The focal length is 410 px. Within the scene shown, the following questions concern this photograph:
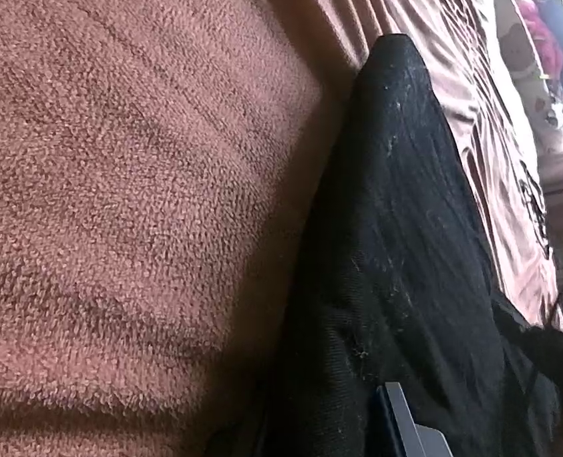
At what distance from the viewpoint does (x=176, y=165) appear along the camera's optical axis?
0.111 metres

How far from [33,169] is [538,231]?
0.988 metres

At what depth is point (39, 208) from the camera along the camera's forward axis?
0.253ft

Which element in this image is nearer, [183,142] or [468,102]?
[183,142]

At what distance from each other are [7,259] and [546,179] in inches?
75.61

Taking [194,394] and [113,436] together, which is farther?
[194,394]

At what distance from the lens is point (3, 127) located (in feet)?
0.237

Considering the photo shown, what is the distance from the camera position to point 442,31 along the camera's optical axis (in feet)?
1.652

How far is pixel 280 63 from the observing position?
16.6cm

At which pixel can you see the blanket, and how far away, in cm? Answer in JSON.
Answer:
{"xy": [40, 144], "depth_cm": 7.9}

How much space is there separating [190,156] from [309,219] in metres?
0.051

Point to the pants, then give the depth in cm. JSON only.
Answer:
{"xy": [387, 237], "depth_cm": 15.1}

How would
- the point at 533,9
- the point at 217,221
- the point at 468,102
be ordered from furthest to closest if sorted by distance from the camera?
1. the point at 533,9
2. the point at 468,102
3. the point at 217,221

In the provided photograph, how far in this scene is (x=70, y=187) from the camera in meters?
0.084

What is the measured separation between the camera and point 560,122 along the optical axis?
1475 millimetres

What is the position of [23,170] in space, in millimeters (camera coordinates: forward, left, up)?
(75, 56, 14)

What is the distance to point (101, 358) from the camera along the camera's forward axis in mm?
80

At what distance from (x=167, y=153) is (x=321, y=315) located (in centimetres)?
6.4

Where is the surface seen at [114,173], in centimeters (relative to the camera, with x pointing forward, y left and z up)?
(9.4, 4.1, 1.4)
